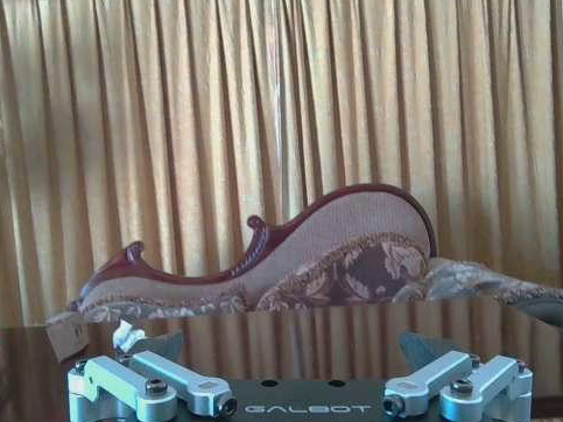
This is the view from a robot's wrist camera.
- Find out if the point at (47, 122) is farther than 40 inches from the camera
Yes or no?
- yes
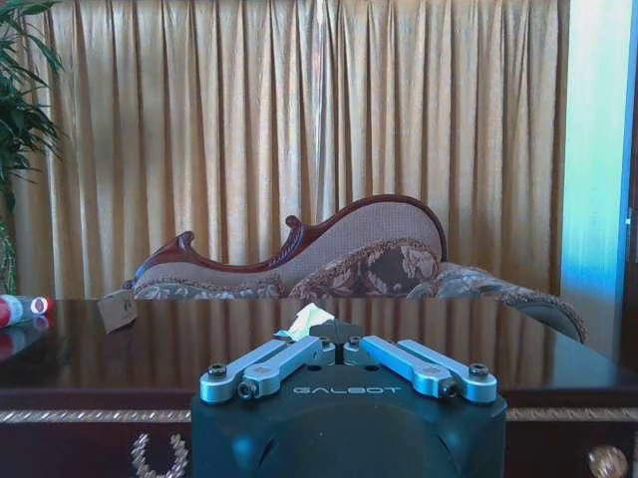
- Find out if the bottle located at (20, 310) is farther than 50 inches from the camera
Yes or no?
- no
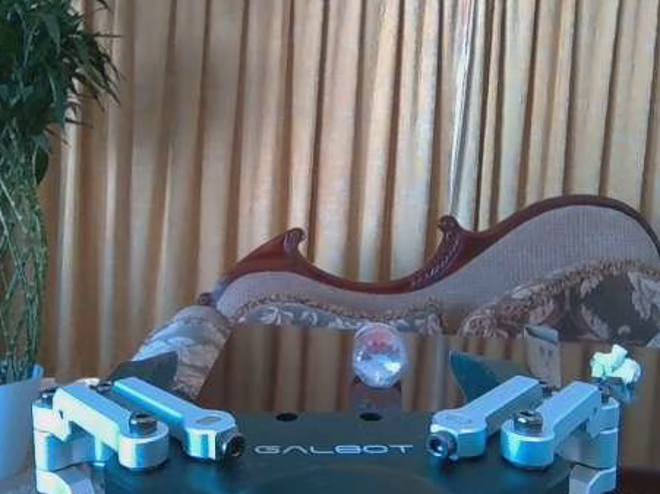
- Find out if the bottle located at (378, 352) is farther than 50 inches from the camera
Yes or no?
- no
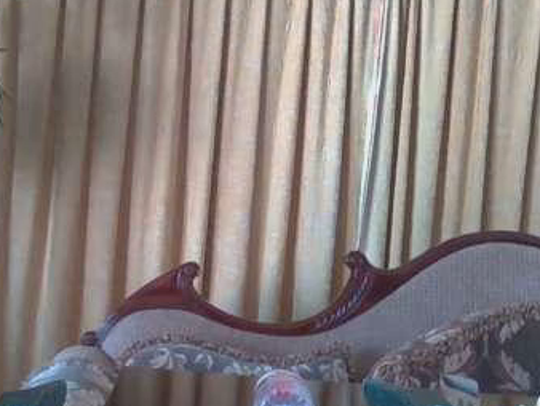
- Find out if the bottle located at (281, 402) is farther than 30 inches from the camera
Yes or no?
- no
